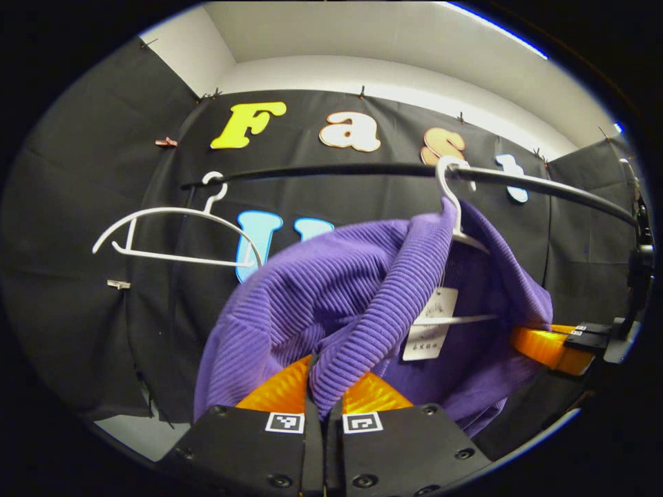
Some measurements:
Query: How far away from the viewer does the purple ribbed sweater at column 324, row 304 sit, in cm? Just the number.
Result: 14.6
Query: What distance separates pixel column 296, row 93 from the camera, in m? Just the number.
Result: 0.844
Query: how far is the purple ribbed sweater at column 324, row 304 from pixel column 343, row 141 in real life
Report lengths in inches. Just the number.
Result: 31.9
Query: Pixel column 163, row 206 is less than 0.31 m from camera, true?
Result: No
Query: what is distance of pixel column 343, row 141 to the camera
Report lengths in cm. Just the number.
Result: 76.8
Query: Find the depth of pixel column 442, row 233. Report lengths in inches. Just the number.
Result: 5.9
